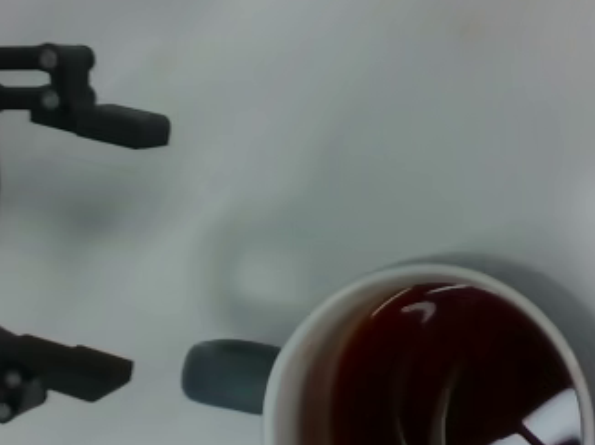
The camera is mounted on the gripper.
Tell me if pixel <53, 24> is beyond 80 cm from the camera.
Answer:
no
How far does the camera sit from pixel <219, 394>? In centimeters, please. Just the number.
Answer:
34.5
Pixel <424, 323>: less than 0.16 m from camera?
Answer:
no
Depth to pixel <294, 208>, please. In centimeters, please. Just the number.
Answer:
36.5
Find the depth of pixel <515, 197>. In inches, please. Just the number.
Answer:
13.5
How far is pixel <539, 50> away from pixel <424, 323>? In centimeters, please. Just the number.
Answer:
9.2
